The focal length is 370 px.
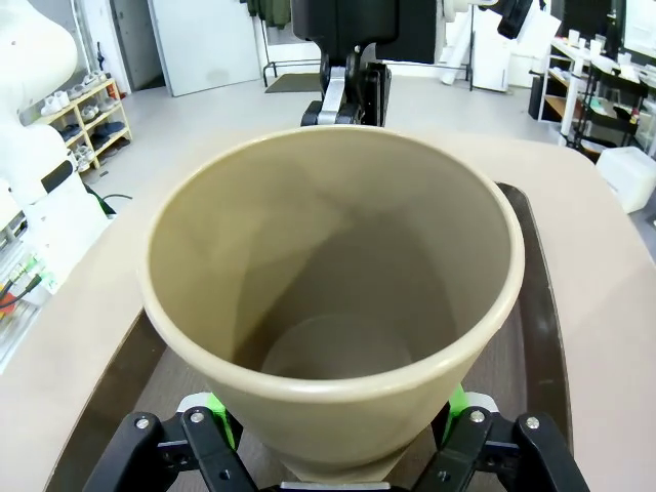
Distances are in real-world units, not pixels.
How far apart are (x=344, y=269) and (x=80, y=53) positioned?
11.791 feet

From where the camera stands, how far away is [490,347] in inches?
9.04

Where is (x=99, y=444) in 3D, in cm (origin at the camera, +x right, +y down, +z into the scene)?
(-15.0, 12.2, 18.4)

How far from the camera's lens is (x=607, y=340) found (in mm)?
222

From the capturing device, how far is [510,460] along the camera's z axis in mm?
85

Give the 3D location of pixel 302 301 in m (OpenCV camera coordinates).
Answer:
(-0.012, 0.019, 0.150)

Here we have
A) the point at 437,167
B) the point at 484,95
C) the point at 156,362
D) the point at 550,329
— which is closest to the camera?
the point at 437,167

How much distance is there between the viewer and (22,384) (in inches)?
8.89

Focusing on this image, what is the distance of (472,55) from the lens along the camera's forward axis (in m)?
3.034

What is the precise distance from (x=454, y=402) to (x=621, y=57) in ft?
9.543

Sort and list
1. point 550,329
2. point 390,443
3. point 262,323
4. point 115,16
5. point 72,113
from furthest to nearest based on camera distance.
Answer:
point 115,16 → point 72,113 → point 550,329 → point 262,323 → point 390,443

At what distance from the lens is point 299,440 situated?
0.239ft

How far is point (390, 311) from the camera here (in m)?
0.147

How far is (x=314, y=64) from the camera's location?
11.786 feet

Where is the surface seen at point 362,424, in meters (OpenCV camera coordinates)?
(0.006, 0.032, 0.064)

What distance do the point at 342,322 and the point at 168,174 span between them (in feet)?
1.306

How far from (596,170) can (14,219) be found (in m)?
1.144

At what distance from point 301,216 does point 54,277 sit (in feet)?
1.808

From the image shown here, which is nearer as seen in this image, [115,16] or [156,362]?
[156,362]

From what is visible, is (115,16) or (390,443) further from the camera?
(115,16)

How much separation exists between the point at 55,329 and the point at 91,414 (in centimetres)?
13.7

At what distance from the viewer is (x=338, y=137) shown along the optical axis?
4.54 inches

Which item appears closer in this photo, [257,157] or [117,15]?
[257,157]
